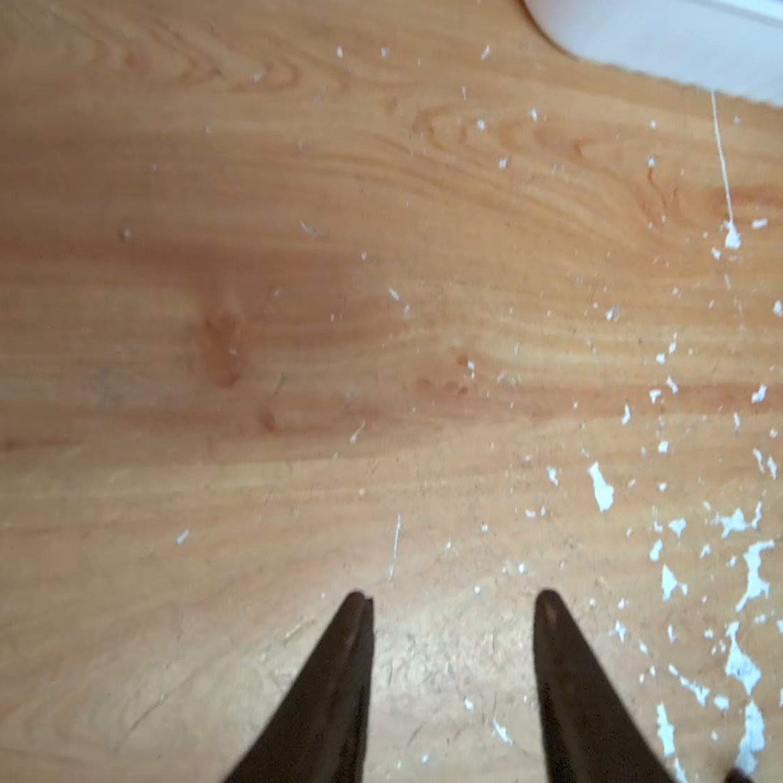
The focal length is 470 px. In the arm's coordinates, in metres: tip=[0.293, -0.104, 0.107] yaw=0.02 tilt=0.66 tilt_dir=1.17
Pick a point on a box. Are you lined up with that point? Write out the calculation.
Box: at (680, 48)
Going straight down, the gripper lands at: (378, 518)
Offset right in the image ≈ 0.121 m
Offset up in the image ≈ 0.181 m
Image right, in the arm's axes = (cos(yaw), sin(yaw)) = (cos(0.02), sin(0.02)) = (1.000, 0.020)
Image up, in the arm's axes = (-sin(yaw), cos(yaw)) = (-0.020, 1.000)
Move = offset right × image right + offset up × image up = 0.121 × (1.000, 0.020) + 0.181 × (-0.020, 1.000) = (0.117, 0.183) m
New position = tip + move = (0.293, -0.104) + (0.117, 0.183) = (0.410, 0.079) m
Distance to move = √(0.117² + 0.183²) = 0.217 m
Lined up (within 0.02 m)? 0.217 ≥ 0.02, so no
